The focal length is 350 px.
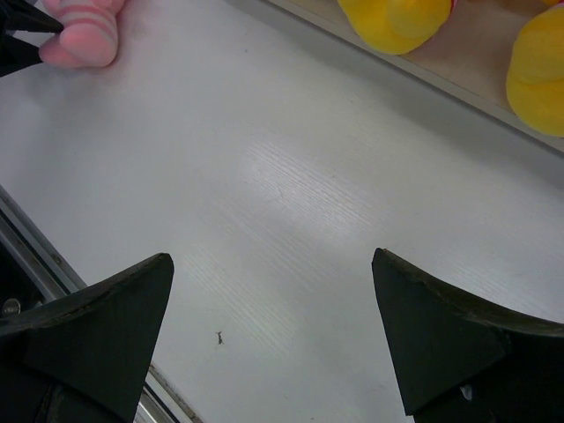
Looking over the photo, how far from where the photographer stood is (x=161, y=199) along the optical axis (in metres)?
0.403

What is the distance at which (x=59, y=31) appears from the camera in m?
0.417

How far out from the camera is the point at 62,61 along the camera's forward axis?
1.437 feet

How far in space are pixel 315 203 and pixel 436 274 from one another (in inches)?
5.04

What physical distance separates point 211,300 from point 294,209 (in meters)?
0.128

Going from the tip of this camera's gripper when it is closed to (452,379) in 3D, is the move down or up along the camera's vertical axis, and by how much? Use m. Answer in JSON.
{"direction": "down", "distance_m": 0.019}

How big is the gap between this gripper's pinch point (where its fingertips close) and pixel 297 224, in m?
0.201

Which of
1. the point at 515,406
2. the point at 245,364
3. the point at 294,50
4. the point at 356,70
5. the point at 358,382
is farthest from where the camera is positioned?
the point at 294,50

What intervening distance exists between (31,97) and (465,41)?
56.3 cm

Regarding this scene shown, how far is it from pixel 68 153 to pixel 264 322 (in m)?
0.349

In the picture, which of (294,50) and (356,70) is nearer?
(356,70)

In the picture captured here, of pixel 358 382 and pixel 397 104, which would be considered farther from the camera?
pixel 397 104

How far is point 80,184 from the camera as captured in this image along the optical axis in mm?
444

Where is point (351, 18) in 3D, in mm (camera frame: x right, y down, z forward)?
(51, -148, 263)

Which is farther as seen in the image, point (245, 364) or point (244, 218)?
point (244, 218)

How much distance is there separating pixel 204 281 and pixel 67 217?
8.49 inches

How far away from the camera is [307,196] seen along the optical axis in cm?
35.2

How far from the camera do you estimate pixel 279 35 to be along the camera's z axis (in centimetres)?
40.0

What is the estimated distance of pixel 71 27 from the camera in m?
0.405

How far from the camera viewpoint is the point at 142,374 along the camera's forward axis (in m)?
0.117

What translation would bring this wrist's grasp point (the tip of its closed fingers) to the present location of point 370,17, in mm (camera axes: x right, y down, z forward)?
(68, -161, 100)

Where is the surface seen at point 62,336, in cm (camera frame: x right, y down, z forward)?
(-4.8, 2.7, 7.5)

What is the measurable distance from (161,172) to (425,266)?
30.4 centimetres

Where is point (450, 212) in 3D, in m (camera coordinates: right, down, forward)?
(0.149, -0.001, 0.310)

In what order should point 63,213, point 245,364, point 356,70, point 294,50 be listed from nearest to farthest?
point 245,364
point 356,70
point 294,50
point 63,213

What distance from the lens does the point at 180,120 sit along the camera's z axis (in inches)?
16.43

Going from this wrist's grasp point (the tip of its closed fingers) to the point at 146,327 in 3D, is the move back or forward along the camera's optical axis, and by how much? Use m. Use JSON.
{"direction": "back", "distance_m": 0.029}
